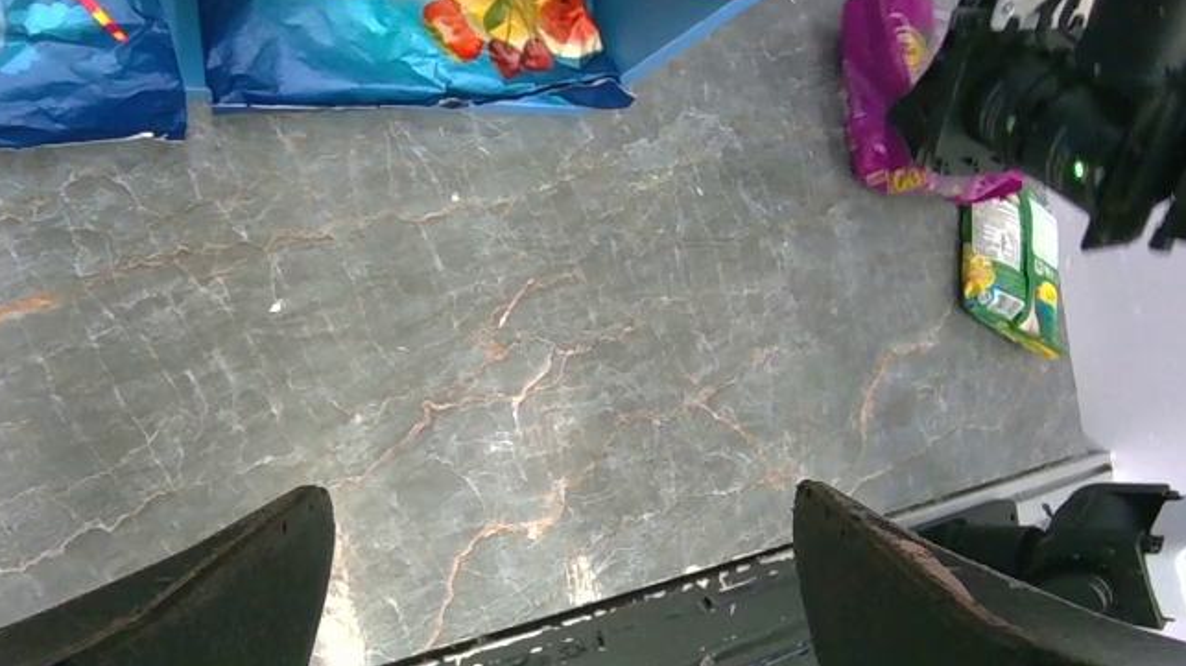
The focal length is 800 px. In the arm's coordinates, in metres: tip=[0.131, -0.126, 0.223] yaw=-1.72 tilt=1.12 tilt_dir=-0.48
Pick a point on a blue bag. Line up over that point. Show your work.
Blue bag: at (331, 32)
Where the gripper would land: (270, 510)
Gap right in the image ≈ 0.004 m
Gap up in the image ≈ 0.190 m
Image right, in the arm's axes = (cos(yaw), sin(yaw)) = (cos(-1.72), sin(-1.72)) = (-0.149, -0.989)
Image up, in the arm's axes = (-sin(yaw), cos(yaw)) = (0.989, -0.149)
Move = gap right * image right + gap up * image up = 0.004 * (-0.149, -0.989) + 0.190 * (0.989, -0.149) = (0.187, -0.032) m
New position = tip + move = (0.131, -0.126) + (0.187, -0.032) = (0.318, -0.158) m
Length of the move = sqrt(0.187^2 + (-0.032)^2) = 0.190 m
Lined up already (within 0.02 m)? 0.190 >= 0.02, so no
